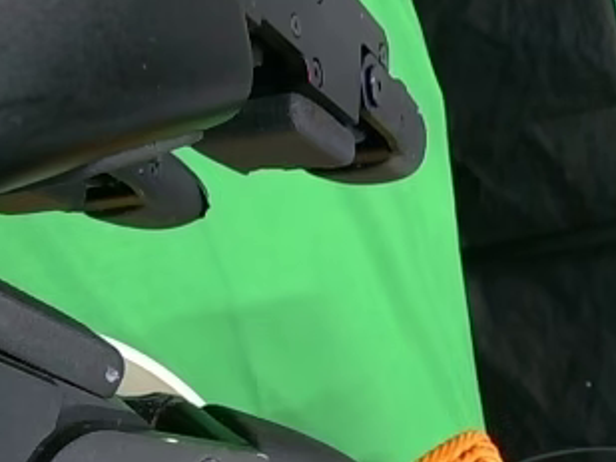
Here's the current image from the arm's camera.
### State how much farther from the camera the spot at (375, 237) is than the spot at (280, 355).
0.104 m farther.

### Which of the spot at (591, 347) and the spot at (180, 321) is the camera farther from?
the spot at (591, 347)

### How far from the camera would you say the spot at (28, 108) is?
Estimated at 0.078 m.

